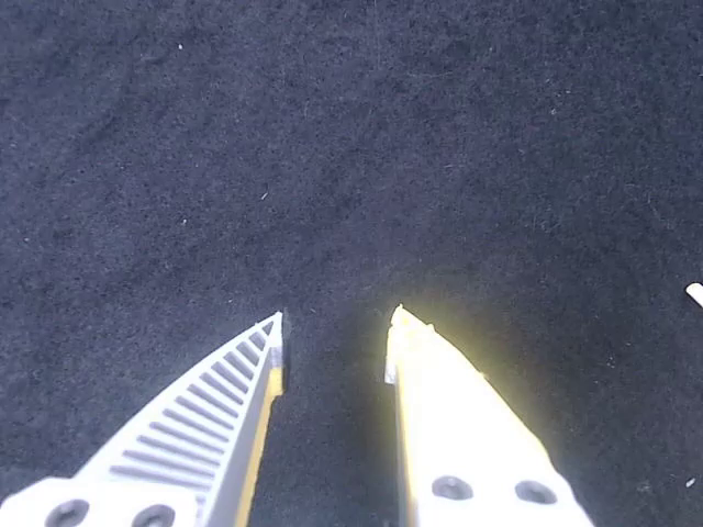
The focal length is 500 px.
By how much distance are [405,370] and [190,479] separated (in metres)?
0.052

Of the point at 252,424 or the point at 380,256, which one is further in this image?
the point at 380,256

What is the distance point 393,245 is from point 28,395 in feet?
0.403

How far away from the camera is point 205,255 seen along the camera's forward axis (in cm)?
15.9

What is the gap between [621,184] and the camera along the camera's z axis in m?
0.170

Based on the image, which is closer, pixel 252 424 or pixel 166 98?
pixel 252 424

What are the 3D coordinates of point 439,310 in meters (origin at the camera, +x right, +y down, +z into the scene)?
(0.033, 0.017, 0.163)

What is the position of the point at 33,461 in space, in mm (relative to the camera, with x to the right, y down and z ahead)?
(-93, 63, 153)

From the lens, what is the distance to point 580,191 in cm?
16.9

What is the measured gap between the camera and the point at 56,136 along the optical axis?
0.515ft

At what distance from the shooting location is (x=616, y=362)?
0.551ft

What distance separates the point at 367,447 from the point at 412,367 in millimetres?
62

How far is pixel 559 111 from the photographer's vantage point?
0.554ft

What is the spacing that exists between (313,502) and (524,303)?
9.3cm

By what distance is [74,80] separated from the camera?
158 millimetres

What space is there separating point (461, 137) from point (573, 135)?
0.039 metres

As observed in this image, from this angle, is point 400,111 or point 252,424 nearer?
point 252,424

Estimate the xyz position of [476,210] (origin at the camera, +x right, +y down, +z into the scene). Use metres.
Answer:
(0.045, -0.015, 0.165)

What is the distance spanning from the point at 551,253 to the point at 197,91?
12.7 cm

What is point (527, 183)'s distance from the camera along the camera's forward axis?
16.7cm

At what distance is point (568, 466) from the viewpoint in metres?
0.165
